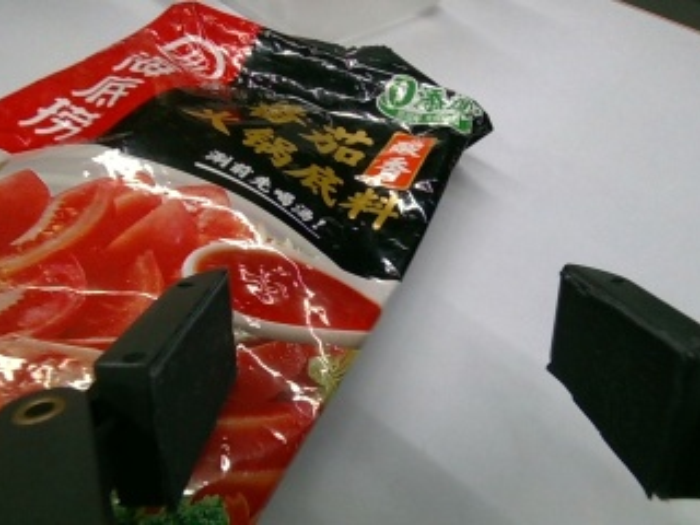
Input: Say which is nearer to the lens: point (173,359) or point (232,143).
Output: Point (173,359) is closer.
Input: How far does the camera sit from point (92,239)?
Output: About 11.5 centimeters from the camera.
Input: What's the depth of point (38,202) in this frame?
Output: Estimated at 11.6 centimeters.
